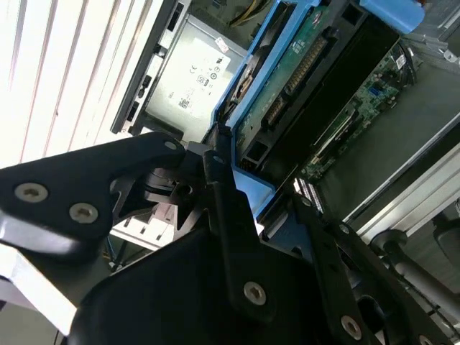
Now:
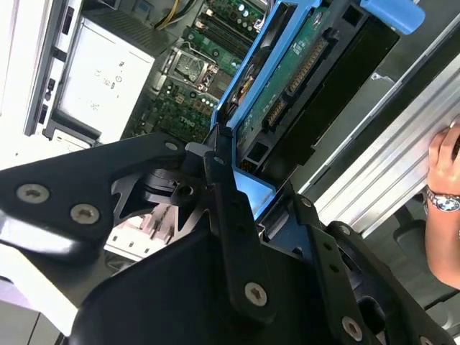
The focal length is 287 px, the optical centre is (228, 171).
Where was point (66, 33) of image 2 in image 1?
[171, 29]
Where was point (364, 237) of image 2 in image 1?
[408, 235]
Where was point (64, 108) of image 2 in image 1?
[153, 105]
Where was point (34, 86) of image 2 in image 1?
[132, 82]
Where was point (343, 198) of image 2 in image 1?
hidden
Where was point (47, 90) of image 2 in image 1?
[142, 87]
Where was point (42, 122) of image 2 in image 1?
[130, 119]
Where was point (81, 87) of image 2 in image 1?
[174, 84]
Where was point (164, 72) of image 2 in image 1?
hidden
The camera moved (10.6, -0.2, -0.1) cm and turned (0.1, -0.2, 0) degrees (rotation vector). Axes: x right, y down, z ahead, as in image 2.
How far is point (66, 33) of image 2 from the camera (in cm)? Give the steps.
In image 1: (171, 29)
Lens distortion: small
Corrected for the turn = (171, 29) rotated by (-0.1, 0.2, 0) degrees = (172, 30)
Parallax in x = 172 − 66 = 106 px
Pixels from centre = 172 − 228 = -56 px
Depth = (focal length × move right − pixels from centre × move ahead) / parallax = (287 × 10.6 − (-56) × (-0.1)) / 106 = (3042.2 − 5.6) / 106 = 3036.6 / 106 = 28.6 cm
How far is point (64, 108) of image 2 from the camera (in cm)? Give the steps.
In image 1: (153, 105)
Lens distortion: small
Corrected for the turn = (153, 105) rotated by (-0.1, 0.2, 0) degrees = (154, 106)
Parallax in x = 154 − 64 = 90 px
Pixels from centre = 154 − 228 = -74 px
Depth = (focal length × move right − pixels from centre × move ahead) / parallax = (287 × 10.6 − (-74) × (-0.1)) / 90 = (3042.2 − 7.4) / 90 = 3034.8 / 90 = 33.7 cm
